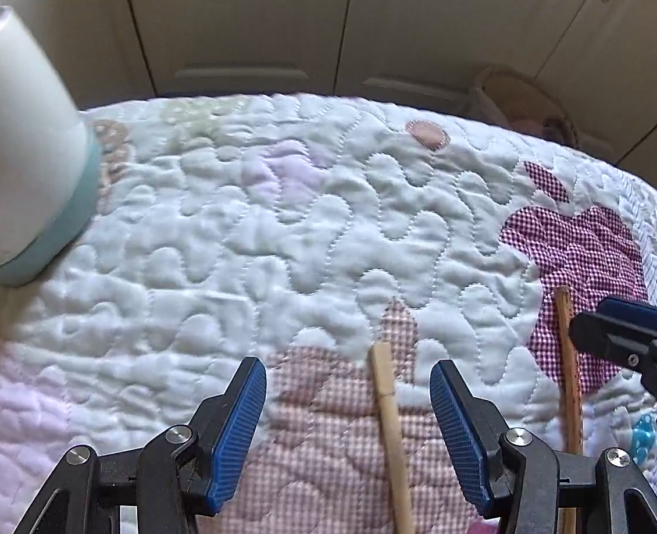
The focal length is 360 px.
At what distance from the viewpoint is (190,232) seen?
0.16 m

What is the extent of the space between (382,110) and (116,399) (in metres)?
0.20

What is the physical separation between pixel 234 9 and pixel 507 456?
31.30 inches

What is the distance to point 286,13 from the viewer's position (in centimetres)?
58.8

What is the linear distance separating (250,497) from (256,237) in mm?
109

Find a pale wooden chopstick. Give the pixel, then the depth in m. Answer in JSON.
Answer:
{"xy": [398, 477], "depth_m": 0.123}

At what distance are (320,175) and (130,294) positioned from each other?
0.10m

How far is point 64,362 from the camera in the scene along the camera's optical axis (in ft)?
0.42

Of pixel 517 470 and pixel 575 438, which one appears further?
pixel 575 438

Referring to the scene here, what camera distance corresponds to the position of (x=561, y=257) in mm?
172

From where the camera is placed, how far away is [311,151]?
0.17 meters

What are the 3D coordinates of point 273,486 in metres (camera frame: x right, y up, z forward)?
(-0.022, -0.084, 0.119)

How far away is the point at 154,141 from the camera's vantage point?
17.4cm

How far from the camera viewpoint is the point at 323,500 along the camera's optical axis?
0.12 meters

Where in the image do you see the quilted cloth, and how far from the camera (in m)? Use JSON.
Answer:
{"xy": [234, 250], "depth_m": 0.154}

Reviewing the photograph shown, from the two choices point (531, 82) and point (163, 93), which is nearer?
point (531, 82)

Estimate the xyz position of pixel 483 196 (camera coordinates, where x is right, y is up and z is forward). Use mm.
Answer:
(82, 39, 177)

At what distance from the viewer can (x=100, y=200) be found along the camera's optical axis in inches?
6.32

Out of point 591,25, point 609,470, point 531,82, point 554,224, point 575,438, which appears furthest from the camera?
point 531,82
